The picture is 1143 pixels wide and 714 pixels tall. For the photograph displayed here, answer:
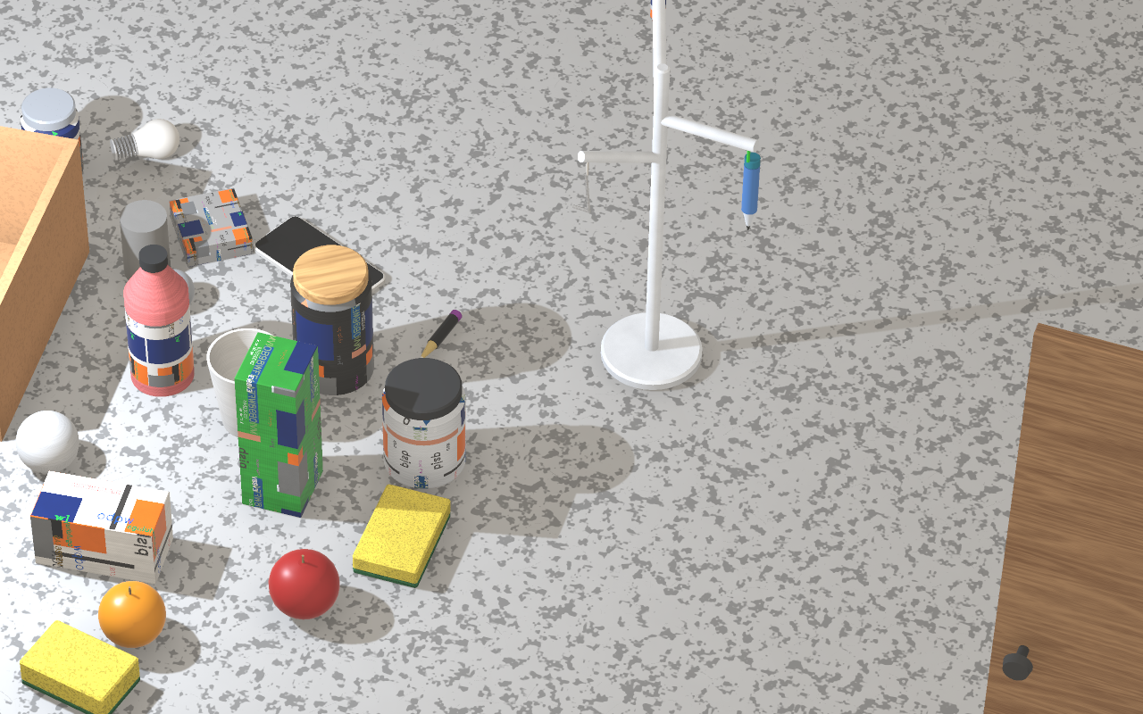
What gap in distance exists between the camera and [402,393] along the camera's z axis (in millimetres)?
4371

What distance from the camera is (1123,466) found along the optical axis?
357.2cm

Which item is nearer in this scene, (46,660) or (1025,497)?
(1025,497)

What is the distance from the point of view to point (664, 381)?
4.537 m

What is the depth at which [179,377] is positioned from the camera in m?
4.517

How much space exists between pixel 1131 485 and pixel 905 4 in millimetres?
1511

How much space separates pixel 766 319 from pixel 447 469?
1.414ft

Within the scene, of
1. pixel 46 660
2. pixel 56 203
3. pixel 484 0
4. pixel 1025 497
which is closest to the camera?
pixel 1025 497

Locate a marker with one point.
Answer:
[442, 332]

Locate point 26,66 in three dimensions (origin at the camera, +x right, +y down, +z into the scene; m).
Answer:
(-0.637, -0.339, 4.898)

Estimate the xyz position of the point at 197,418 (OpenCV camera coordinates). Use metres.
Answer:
(-0.402, 0.066, 4.507)

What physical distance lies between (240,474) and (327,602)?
193mm

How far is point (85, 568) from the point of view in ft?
14.258

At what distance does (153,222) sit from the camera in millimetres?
4598

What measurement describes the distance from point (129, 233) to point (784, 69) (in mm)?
825

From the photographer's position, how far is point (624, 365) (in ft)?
14.933

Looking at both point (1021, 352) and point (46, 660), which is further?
point (1021, 352)

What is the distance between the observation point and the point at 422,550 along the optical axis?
4344 millimetres
